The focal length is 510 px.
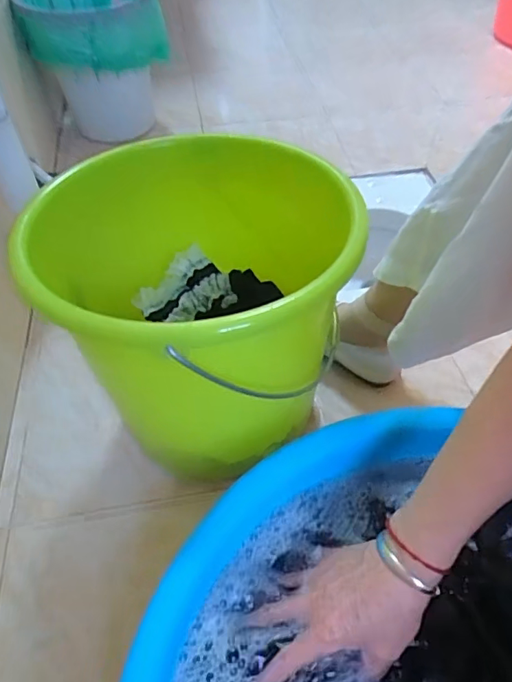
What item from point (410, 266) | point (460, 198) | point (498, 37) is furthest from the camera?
point (498, 37)

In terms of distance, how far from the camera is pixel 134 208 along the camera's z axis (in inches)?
23.08

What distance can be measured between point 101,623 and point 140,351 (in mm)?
327

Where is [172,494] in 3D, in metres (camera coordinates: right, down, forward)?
(-0.099, 0.183, 0.615)

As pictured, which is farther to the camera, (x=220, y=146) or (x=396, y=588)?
(x=220, y=146)

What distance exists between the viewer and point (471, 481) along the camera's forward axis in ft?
1.092

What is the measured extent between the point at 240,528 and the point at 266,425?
149mm

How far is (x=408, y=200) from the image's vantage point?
40.92 inches

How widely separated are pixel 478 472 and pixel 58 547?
470 mm

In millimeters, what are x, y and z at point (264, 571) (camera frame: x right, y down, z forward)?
(7, 190, 420)

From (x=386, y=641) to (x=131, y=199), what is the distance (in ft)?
1.592

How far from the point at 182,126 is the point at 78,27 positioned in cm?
31.2

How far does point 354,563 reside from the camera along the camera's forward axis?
1.276 feet

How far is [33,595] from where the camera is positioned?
554mm

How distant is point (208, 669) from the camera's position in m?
0.372

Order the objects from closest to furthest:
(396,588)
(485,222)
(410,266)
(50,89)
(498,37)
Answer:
(396,588) → (485,222) → (410,266) → (50,89) → (498,37)

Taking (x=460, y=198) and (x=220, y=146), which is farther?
(x=220, y=146)

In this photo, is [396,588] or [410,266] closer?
[396,588]

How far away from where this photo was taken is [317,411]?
687 mm

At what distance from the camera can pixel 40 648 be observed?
0.521 m

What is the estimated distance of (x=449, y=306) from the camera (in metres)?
0.494

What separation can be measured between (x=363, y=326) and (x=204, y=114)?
745 millimetres

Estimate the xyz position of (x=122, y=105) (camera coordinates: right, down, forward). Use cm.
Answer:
(-27.4, -48.6, 107.2)
